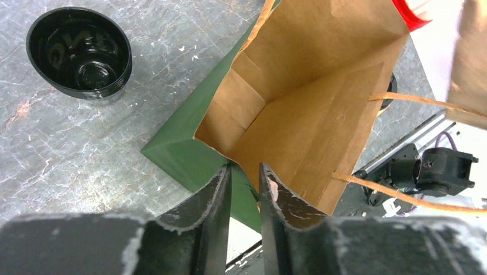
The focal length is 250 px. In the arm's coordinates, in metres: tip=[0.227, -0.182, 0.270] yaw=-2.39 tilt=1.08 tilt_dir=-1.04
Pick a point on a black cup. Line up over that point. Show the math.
Black cup: at (78, 44)
Going straight down, the gripper lands at: (241, 169)
Error right in the image: about -0.138 m
Error up in the image: about 0.155 m
Image right, in the arm's axes = (cos(yaw), sin(yaw)) = (cos(-2.39), sin(-2.39)) = (-0.731, -0.683)
Image up, in the arm's axes = (-sin(yaw), cos(yaw)) = (0.683, -0.731)
Move = error right * image right + error up * image up = -0.138 * (-0.731, -0.683) + 0.155 * (0.683, -0.731) = (0.207, -0.019) m
Goal = tip + move = (0.227, -0.182) + (0.207, -0.019) = (0.434, -0.201) m
Length of the move = sqrt(0.207^2 + (-0.019)^2) = 0.208 m
Lined up already (within 0.02 m)? 0.208 >= 0.02, so no
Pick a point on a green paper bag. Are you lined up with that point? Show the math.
Green paper bag: at (279, 111)
Going straight down, the gripper lands at: (241, 169)
Error right in the image: about 0.124 m
Error up in the image: about 0.090 m
Image right, in the arm's axes = (cos(yaw), sin(yaw)) = (cos(-2.39), sin(-2.39)) = (-0.731, -0.683)
Image up, in the arm's axes = (-sin(yaw), cos(yaw)) = (0.683, -0.731)
Move = error right * image right + error up * image up = 0.124 * (-0.731, -0.683) + 0.090 * (0.683, -0.731) = (-0.029, -0.150) m
Goal = tip + move = (0.227, -0.182) + (-0.029, -0.150) = (0.198, -0.332) m
Length of the move = sqrt((-0.029)^2 + (-0.150)^2) = 0.153 m
Lined up (within 0.02 m)? 0.153 >= 0.02, so no
